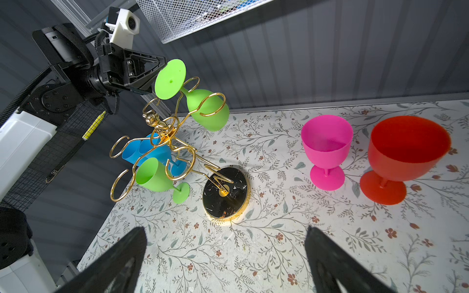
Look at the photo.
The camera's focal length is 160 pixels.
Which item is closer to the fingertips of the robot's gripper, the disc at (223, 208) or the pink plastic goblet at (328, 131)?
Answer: The pink plastic goblet.
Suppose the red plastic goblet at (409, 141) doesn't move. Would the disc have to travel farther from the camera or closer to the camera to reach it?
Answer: Closer.
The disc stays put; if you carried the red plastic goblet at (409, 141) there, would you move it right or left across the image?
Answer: Left.
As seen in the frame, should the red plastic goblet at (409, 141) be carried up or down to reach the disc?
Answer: Down.
